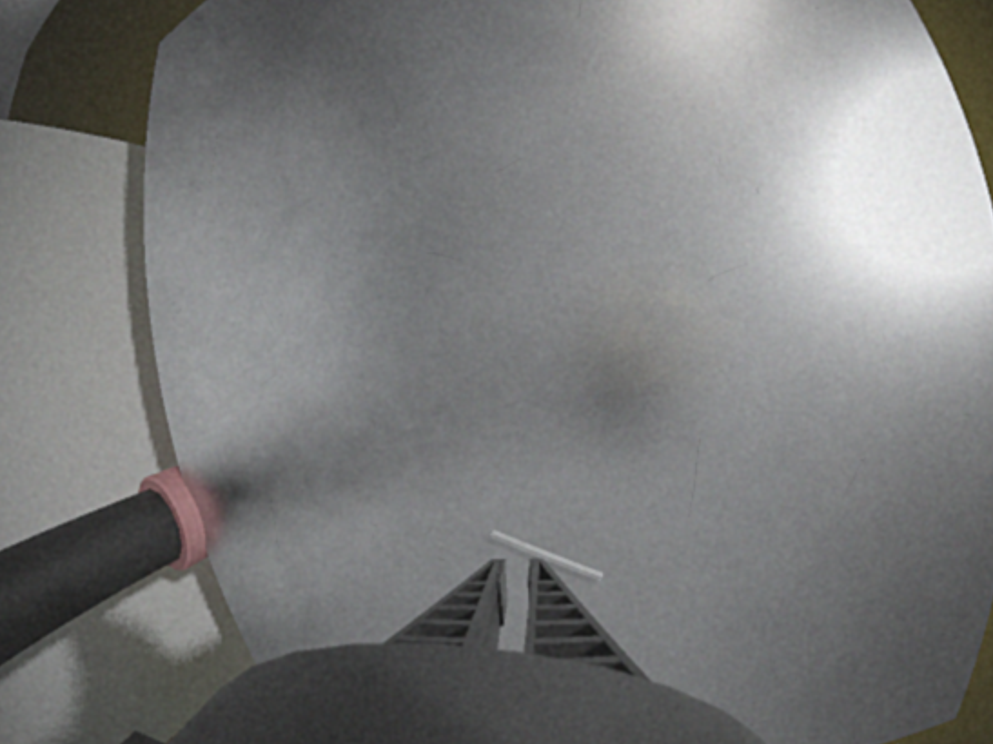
What 3D move, in the hand's own frame, puts the fingertips on the point at (512, 13)? Answer in a sentence.
Your fingertips get to the point at (512, 13) if you move the hand 1.1 cm left, 27.3 cm up and 9.1 cm forward.
How much do I need to move up or down, in my own frame, to center the gripper on the point at (866, 349)? Answer in a sentence.
In end-effector coordinates, the vertical delta from the gripper's pointing axis to the point at (866, 349) is 7.8 cm up.
Along the gripper's pointing direction, how far is the fingertip plane from the driver bit? Answer in a sentence.
Depth-wise, along the approach, the driver bit lies in front of the fingers by 10.8 cm.
Lateral shift needed to align the end effector with the driver bit? Answer in a sentence.
Relative to the jaws, the side-to-side position of the driver bit is 0.8 cm right.
